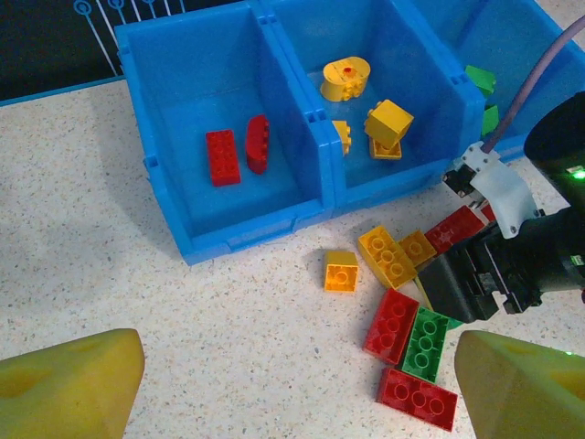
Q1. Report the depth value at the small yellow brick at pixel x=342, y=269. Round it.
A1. 36 cm

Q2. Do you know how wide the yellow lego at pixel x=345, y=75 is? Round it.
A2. 5 cm

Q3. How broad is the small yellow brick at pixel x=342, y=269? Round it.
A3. 3 cm

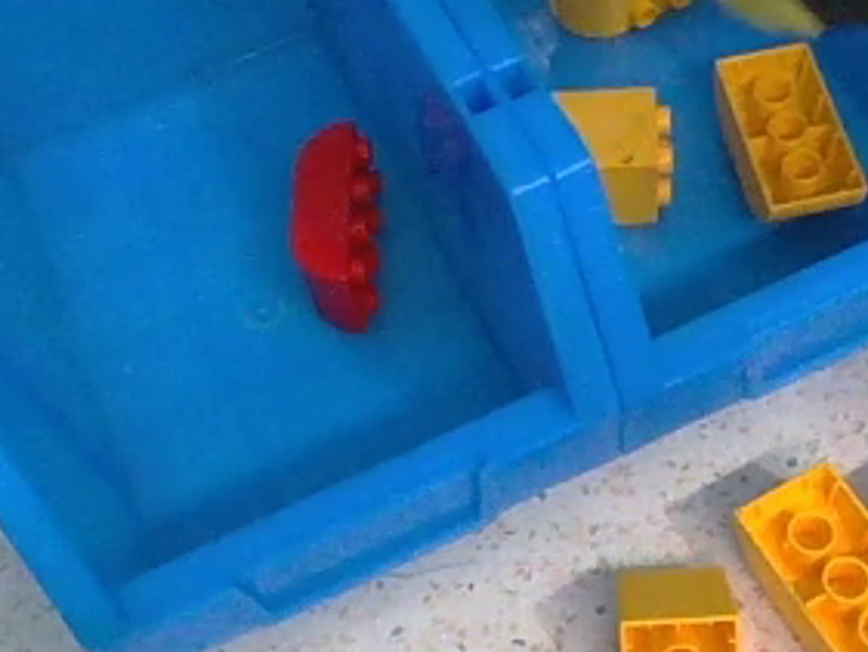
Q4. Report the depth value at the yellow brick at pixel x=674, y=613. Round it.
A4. 32 cm

